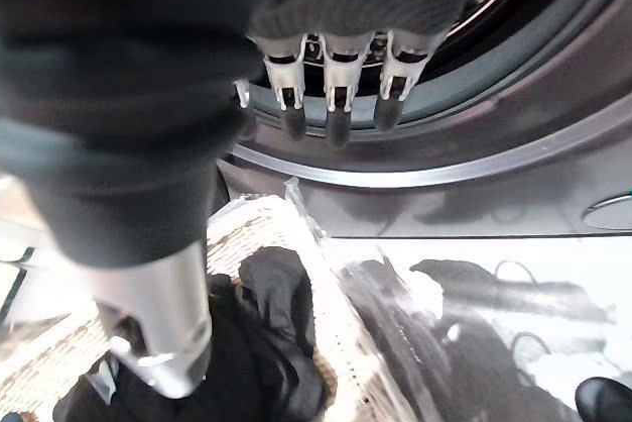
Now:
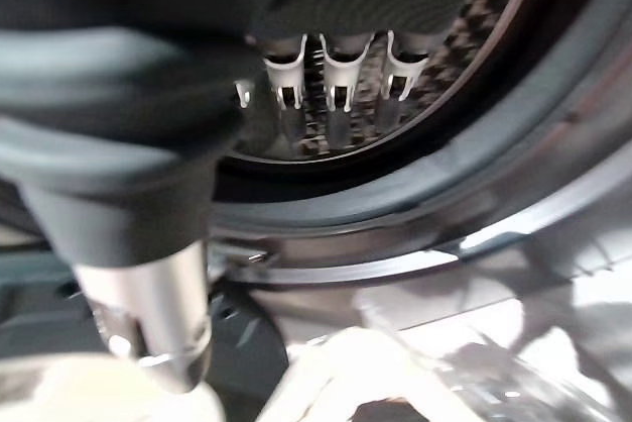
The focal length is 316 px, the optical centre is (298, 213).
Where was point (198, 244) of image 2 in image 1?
on the gripper
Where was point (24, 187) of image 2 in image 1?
on the gripper
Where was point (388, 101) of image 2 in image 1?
on the gripper
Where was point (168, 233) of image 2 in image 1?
on the gripper
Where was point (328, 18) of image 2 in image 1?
on the gripper
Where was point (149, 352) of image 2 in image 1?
on the gripper
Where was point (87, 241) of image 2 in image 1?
on the gripper
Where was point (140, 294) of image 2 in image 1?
on the gripper
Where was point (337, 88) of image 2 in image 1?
on the gripper
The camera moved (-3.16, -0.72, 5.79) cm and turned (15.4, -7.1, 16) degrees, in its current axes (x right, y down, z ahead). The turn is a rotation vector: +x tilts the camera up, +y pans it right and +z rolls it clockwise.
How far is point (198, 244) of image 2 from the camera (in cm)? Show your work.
In image 1: it moves with the camera, so can't triangulate
Depth ~ 8.4 cm
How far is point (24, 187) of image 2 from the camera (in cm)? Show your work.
In image 1: it moves with the camera, so can't triangulate
Depth ~ 6.2 cm
